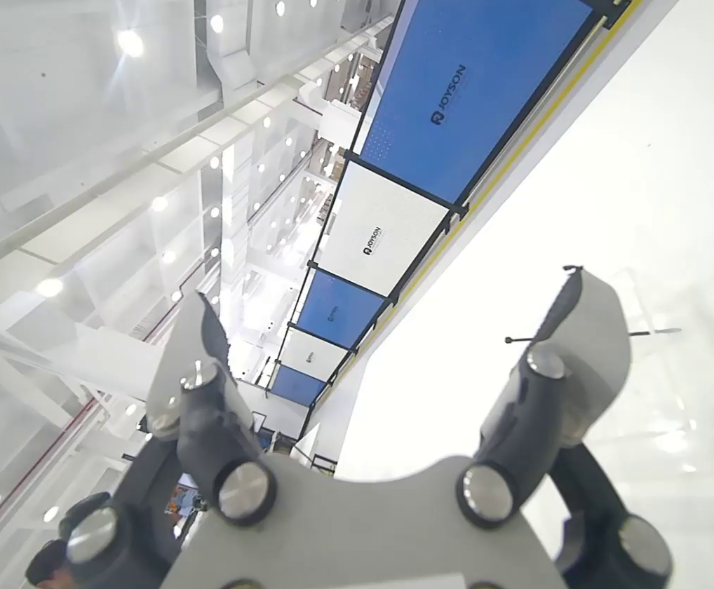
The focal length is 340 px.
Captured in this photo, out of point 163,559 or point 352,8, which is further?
point 352,8

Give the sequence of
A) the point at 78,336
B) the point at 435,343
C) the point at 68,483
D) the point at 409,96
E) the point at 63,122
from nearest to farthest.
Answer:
the point at 435,343, the point at 409,96, the point at 63,122, the point at 78,336, the point at 68,483

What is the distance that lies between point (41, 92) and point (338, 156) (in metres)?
4.010

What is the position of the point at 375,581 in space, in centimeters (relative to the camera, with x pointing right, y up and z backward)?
(0.3, -4.4, -5.0)

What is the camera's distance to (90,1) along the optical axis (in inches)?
122.87

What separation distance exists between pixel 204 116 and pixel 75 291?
3195mm

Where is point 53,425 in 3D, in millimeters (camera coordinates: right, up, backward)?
(-4158, -1799, -4678)

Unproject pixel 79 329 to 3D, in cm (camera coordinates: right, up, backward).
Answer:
(-341.9, -41.6, -413.6)

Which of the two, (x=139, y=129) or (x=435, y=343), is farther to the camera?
(x=139, y=129)

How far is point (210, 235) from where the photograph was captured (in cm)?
606.5

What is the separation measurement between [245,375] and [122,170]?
3702 mm

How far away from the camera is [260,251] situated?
6124 millimetres

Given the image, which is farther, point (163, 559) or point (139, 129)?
point (139, 129)

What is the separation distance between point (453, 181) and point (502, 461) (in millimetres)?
2671

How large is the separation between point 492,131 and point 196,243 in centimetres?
527.4

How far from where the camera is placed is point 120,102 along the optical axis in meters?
3.941

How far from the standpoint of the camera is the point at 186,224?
17.527 feet

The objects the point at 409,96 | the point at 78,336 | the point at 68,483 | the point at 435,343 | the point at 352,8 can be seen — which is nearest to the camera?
the point at 435,343

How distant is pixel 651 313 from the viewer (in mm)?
189

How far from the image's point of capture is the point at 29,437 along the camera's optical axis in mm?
4389

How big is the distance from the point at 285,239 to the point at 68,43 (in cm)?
366.7

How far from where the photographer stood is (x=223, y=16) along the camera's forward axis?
13.849 feet

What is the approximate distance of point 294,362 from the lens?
4.852m
